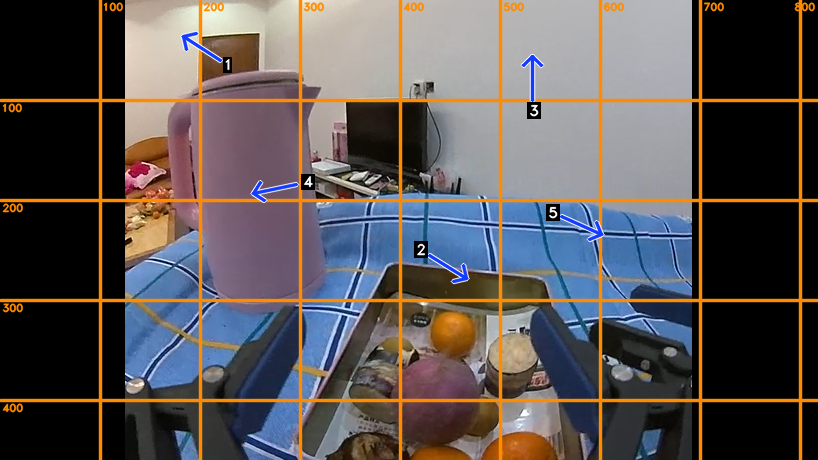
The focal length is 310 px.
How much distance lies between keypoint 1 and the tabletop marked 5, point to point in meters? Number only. 4.60
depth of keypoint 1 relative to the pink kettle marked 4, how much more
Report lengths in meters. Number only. 2.32
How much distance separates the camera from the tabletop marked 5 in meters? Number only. 0.37
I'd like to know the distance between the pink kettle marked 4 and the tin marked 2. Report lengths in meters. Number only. 0.21
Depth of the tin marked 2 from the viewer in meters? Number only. 0.28
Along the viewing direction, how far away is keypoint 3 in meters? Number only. 1.25
